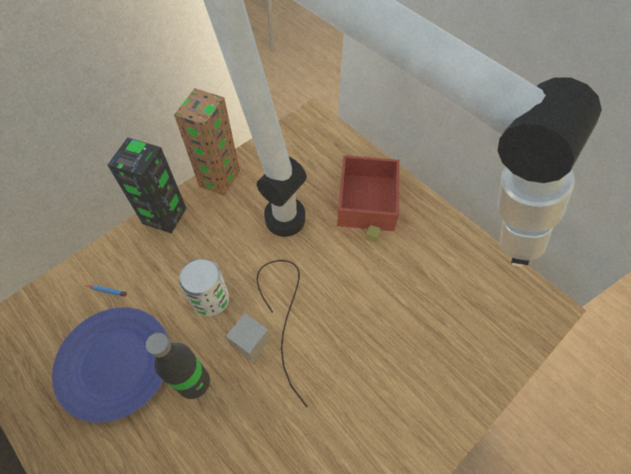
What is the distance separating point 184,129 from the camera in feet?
2.92

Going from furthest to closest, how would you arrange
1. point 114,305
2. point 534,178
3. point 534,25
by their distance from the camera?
point 114,305 → point 534,25 → point 534,178

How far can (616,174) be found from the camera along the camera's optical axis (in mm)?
814

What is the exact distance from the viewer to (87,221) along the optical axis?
54.76 inches

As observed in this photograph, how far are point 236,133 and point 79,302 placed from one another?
2.852 feet

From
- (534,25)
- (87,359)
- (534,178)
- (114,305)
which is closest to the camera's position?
(534,178)

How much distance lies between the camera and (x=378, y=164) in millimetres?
1034

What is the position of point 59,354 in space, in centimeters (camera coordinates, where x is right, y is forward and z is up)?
(-46.8, 84.5, -21.4)

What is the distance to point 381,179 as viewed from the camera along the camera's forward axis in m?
1.07

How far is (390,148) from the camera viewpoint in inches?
50.19

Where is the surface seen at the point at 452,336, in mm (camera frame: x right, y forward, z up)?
(262, 886, -191)

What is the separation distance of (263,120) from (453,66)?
38.1 cm

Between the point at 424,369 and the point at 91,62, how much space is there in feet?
3.26

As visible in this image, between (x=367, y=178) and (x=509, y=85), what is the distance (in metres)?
0.65

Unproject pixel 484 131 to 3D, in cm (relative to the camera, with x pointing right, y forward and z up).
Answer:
(36.0, 98.3, 22.4)

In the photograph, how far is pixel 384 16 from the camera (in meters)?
0.45

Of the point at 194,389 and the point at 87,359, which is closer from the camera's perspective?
the point at 194,389

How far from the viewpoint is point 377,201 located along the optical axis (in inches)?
40.86

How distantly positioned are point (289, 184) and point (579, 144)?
0.54 meters

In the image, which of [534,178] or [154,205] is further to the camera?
[154,205]

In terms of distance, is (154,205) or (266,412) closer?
(266,412)

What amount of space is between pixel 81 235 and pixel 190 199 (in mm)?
576

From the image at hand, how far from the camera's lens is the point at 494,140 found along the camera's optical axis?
0.98 metres
